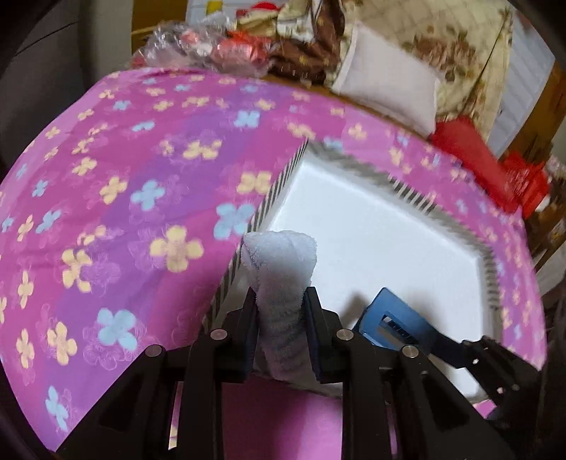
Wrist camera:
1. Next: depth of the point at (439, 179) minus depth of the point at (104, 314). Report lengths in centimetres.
20.2 cm
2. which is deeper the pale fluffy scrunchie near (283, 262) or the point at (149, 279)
the point at (149, 279)
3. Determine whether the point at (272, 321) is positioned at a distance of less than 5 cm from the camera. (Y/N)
N
